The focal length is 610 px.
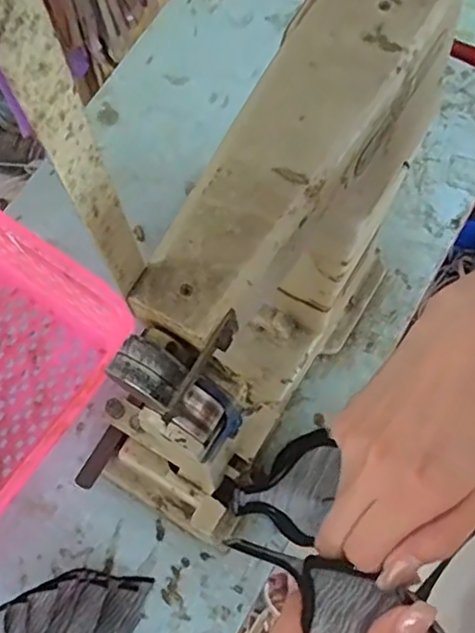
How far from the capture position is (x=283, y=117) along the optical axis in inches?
13.19

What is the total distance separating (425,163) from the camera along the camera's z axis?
80.4cm

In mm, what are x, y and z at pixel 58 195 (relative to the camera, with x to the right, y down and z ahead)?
(-223, -150, 758)

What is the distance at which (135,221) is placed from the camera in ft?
2.54

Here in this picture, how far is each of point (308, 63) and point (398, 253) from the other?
1.449ft

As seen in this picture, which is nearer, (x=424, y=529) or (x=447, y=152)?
(x=424, y=529)

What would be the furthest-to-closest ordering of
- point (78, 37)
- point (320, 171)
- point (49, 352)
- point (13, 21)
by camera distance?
point (78, 37) > point (49, 352) > point (320, 171) > point (13, 21)

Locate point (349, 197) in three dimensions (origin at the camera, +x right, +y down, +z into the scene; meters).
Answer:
(0.074, -0.079, 0.417)

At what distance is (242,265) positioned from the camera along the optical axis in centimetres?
30.4

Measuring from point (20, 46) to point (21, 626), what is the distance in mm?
514

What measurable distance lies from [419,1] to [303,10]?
0.07m

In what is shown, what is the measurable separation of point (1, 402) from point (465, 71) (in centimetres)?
73.3

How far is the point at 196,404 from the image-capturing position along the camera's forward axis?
0.32 m

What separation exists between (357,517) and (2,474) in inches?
19.73

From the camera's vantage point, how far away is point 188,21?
0.87m

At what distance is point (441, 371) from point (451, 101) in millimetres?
662

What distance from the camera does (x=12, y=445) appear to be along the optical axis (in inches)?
26.18

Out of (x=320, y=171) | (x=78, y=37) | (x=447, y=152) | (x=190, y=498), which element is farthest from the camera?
(x=78, y=37)

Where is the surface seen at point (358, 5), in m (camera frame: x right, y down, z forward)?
(0.069, -0.178, 0.363)

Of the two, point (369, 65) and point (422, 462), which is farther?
point (369, 65)

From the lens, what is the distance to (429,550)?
263mm

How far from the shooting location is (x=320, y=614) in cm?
27.1

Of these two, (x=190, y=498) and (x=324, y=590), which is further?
(x=190, y=498)
